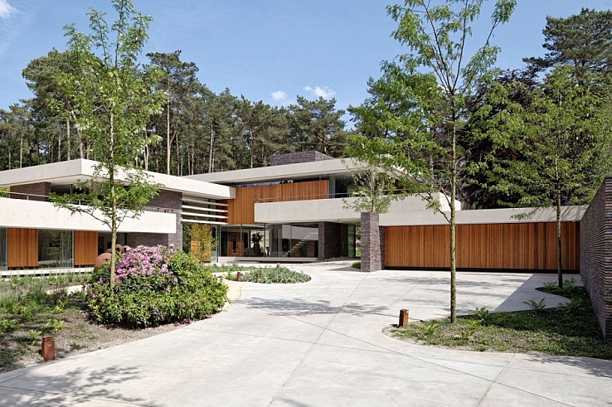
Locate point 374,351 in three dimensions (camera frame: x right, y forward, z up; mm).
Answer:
(1084, 8185, -2363)

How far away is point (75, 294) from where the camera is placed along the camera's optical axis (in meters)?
12.2

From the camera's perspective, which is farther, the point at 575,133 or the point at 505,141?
the point at 575,133

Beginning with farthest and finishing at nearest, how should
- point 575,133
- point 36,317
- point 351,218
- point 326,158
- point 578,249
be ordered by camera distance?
1. point 326,158
2. point 351,218
3. point 578,249
4. point 575,133
5. point 36,317

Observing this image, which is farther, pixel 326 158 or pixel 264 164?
pixel 264 164

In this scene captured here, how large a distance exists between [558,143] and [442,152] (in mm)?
8272

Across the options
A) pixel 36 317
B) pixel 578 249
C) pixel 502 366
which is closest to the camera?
pixel 502 366

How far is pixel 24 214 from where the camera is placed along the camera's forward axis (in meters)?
21.4

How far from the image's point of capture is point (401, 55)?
34.7ft

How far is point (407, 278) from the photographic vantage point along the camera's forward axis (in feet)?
67.4

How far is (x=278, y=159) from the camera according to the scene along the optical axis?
117ft

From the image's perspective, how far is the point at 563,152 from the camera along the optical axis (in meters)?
16.7

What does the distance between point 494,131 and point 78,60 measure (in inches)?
335

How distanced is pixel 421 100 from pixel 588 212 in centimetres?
726

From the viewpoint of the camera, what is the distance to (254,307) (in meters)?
12.9

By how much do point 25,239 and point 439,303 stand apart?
19.9 meters

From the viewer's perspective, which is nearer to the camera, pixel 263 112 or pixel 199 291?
pixel 199 291

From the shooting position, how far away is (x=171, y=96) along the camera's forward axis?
1823 inches

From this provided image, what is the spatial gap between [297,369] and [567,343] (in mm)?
4677

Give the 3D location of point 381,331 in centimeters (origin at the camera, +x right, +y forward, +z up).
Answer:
(144, 981, -245)

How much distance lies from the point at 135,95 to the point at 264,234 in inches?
966

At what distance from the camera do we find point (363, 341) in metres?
8.95

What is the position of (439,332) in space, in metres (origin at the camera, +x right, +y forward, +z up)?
(2.46, 9.53, -2.38)
